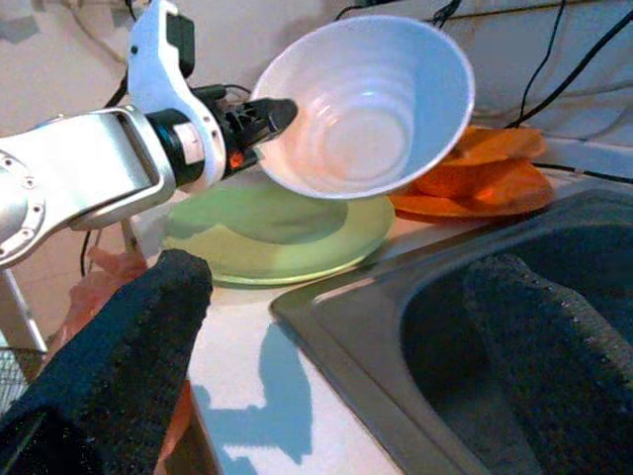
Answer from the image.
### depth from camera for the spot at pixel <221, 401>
Relative to the camera, the spot at pixel <221, 401> sits at a depth of 21.6cm.

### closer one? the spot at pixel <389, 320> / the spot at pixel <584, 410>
In this photo, of the spot at pixel <389, 320> and the spot at pixel <584, 410>, the one closer to the camera is the spot at pixel <584, 410>.

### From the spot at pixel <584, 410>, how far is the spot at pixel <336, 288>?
The real-world distance between the spot at pixel <584, 410> and the spot at pixel <336, 288> is approximately 23.8cm.

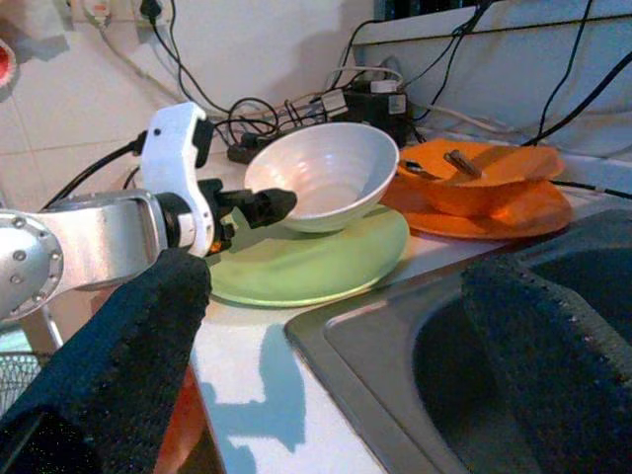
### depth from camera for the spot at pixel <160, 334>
Relative to the camera, the spot at pixel <160, 334> sits at a depth of 7.6cm.

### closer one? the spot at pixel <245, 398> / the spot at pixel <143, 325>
In this photo, of the spot at pixel <245, 398> and the spot at pixel <143, 325>, the one closer to the camera is the spot at pixel <143, 325>.

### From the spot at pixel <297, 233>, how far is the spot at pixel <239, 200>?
The real-world distance between the spot at pixel <297, 233> and the spot at pixel <239, 200> is approximately 10.3cm.

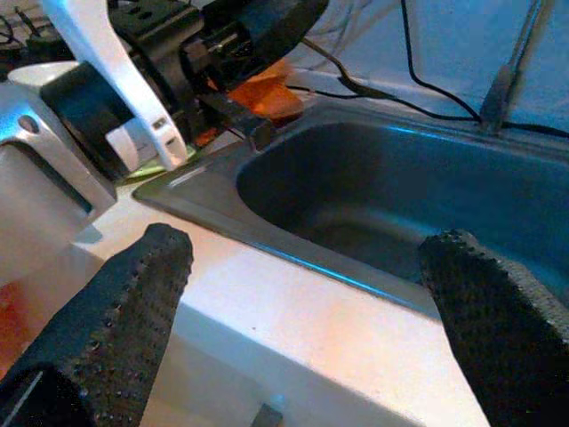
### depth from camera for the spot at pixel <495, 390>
Relative to the camera, the spot at pixel <495, 390> sits at a depth of 7.1cm.

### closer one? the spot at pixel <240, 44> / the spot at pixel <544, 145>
In this photo, of the spot at pixel <240, 44> and the spot at pixel <544, 145>, the one closer to the camera is the spot at pixel <240, 44>.

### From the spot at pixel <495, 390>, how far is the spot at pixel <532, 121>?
The real-world distance between the spot at pixel <495, 390> and the spot at pixel <532, 121> is approximately 57.9cm.

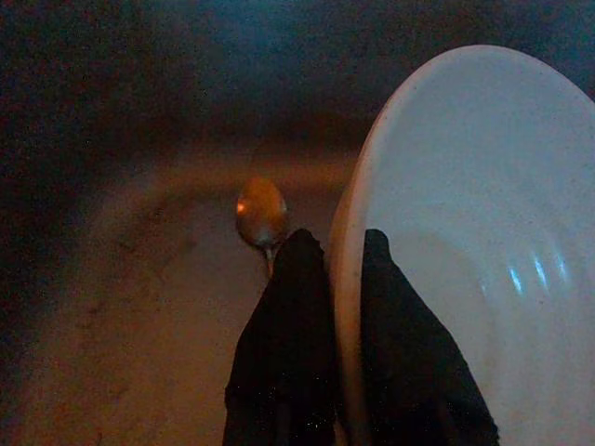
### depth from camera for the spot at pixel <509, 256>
Relative to the camera, the spot at pixel <509, 256> sits at a depth of 16.0cm.

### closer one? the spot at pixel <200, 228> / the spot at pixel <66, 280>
In this photo, of the spot at pixel <200, 228> and the spot at pixel <66, 280>, the one closer to the camera is the spot at pixel <66, 280>.

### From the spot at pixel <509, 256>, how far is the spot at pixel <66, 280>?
The real-world distance between the spot at pixel <509, 256> and the spot at pixel <66, 280> is approximately 24.4cm.

